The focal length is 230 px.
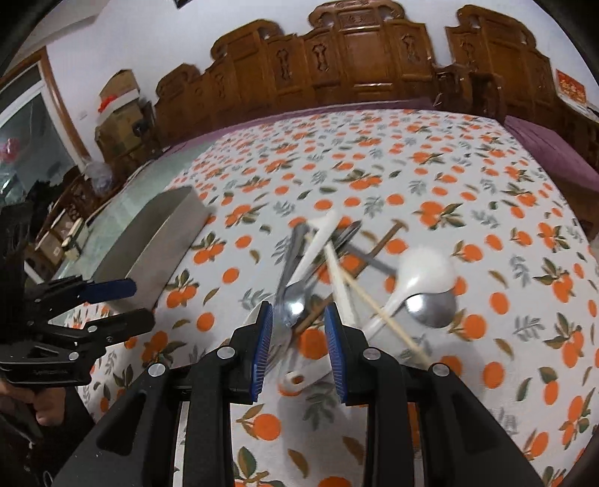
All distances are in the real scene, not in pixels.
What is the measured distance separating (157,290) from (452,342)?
0.309 meters

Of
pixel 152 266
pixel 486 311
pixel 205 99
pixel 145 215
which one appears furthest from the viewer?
pixel 205 99

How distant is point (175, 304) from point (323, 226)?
184 millimetres

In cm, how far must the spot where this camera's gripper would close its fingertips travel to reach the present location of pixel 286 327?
5.1

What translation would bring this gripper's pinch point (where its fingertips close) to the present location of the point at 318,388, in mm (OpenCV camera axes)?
(13, 58, 12)

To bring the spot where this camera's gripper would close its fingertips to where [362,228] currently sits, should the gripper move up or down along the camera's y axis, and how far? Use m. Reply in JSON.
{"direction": "up", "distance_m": 0.062}

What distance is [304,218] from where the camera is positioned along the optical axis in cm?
26.7

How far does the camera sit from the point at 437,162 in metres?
0.280

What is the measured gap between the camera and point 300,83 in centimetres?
103.4

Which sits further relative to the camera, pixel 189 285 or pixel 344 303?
pixel 189 285

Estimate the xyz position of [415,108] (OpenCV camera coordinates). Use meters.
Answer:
(0.515, -0.636, 0.770)

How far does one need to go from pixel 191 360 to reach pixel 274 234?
0.162 metres

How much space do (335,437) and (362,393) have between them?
89mm

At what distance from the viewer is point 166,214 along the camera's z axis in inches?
14.40

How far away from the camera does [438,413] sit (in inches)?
1.88

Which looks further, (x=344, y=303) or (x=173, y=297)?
(x=173, y=297)

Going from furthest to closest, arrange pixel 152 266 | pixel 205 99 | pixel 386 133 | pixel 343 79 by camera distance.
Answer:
pixel 205 99, pixel 343 79, pixel 386 133, pixel 152 266

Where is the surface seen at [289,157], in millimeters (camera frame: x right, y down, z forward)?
(-16, -174, 399)

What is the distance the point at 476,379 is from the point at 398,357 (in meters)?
0.065

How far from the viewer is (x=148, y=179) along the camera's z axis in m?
0.698

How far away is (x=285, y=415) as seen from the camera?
133 mm

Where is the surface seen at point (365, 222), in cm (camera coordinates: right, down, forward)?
(7.2, -3.3, 23.7)

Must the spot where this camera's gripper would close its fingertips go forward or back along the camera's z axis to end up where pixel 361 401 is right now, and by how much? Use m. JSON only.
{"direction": "back", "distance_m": 0.065}

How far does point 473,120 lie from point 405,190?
1.350 feet

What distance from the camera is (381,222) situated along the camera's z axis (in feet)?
0.755

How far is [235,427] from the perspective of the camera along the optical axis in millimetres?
131

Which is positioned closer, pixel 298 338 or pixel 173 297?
pixel 298 338
